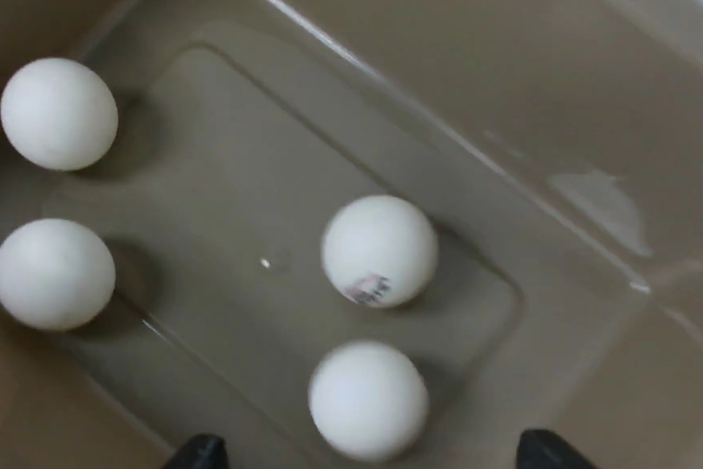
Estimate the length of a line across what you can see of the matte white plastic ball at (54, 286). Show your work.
True span: about 3.9 cm
Endpoints: (54, 218), (54, 330)
Span in the image = 330 - 218 = 112 px
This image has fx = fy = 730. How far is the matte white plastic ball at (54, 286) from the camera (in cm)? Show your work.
Distance from the camera = focal length * true span / span in the image = 730 * 3.9 / 112 = 25.4 cm
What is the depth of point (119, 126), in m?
0.30
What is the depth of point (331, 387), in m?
0.25
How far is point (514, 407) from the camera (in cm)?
27.4
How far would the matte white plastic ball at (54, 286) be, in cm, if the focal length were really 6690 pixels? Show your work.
Distance from the camera = focal length * true span / span in the image = 6690 * 3.9 / 112 = 233.0 cm
